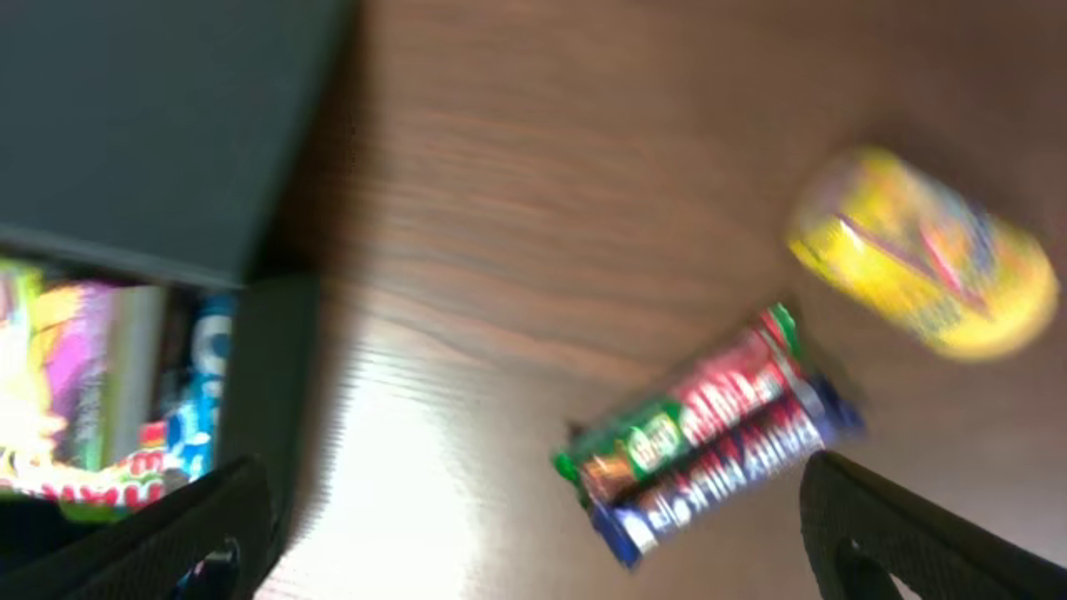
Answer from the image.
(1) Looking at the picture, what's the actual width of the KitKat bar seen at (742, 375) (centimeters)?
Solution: 3.5 centimeters
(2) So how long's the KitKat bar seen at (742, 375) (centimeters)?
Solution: 13.4 centimeters
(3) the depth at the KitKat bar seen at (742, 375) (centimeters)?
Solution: 26.9 centimeters
